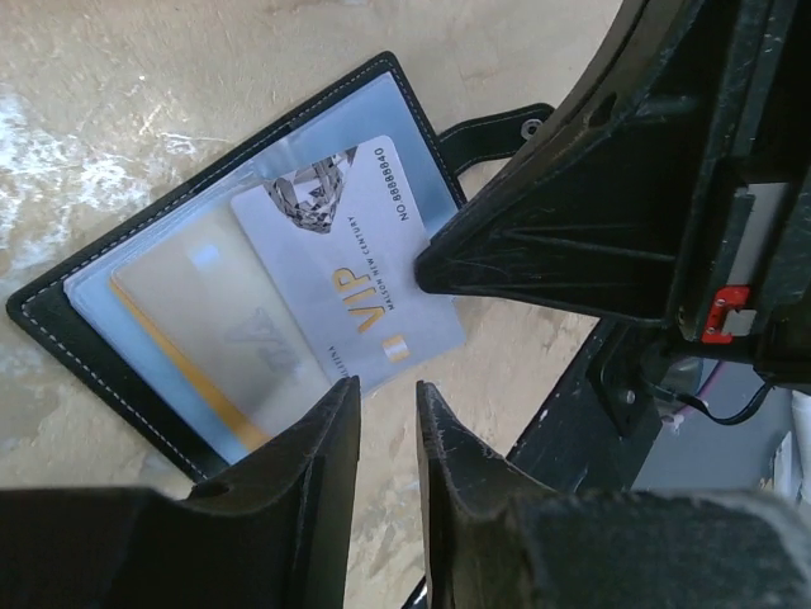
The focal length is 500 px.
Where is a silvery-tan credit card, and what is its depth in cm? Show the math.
Location: (204, 292)
Opposite edges: (174, 363), (282, 298)
Size in pixels = √((282 − 174)² + (363 − 298)²) = 126 px
True size ≈ 3.9 cm
Distance = focal length × true size ÷ size in pixels = 500 × 3.9 ÷ 126 = 15.5 cm
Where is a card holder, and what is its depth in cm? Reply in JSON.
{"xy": [41, 307], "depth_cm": 13.3}
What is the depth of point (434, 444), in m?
0.09
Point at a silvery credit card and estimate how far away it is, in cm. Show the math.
Location: (336, 231)
Opposite edges: (285, 299), (428, 240)
Size in pixels = √((428 − 285)² + (299 − 240)²) = 155 px
True size ≈ 5.3 cm
Distance = focal length × true size ÷ size in pixels = 500 × 5.3 ÷ 155 = 17.1 cm
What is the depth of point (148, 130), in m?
0.15
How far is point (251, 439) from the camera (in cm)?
17.4
